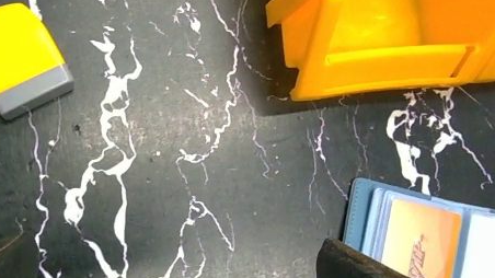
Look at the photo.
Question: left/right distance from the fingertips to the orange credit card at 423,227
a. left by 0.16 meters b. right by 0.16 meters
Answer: b

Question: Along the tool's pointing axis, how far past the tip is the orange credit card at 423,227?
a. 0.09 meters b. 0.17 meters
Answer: a

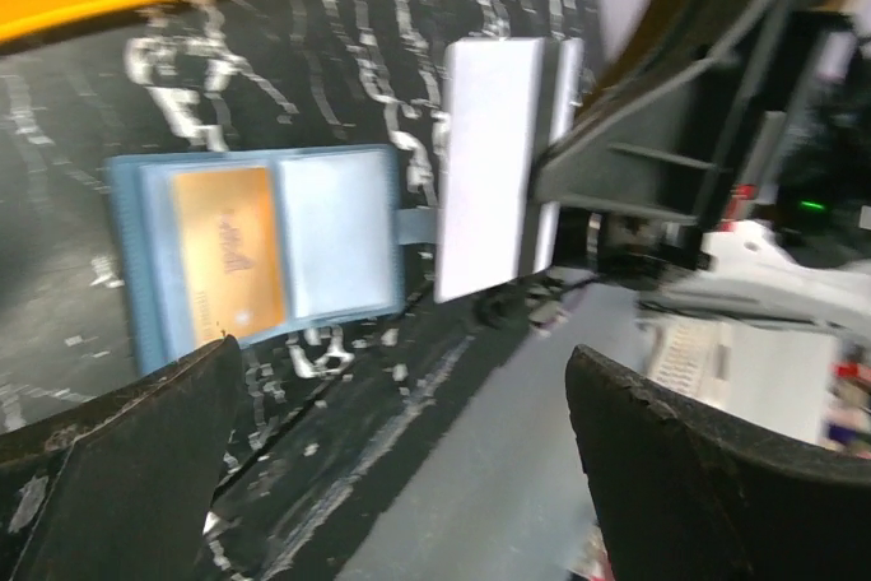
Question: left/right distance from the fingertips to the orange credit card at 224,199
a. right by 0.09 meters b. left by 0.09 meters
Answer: b

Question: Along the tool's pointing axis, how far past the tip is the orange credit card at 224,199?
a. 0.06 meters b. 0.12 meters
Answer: b

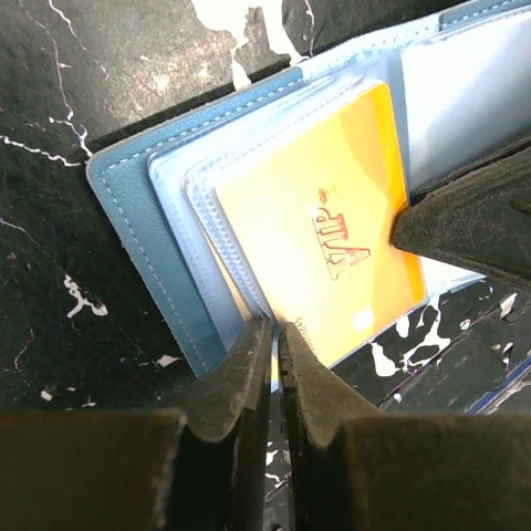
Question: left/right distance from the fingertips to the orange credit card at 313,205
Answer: Right by 0.01 meters

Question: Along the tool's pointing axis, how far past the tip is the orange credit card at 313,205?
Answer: 0.02 meters

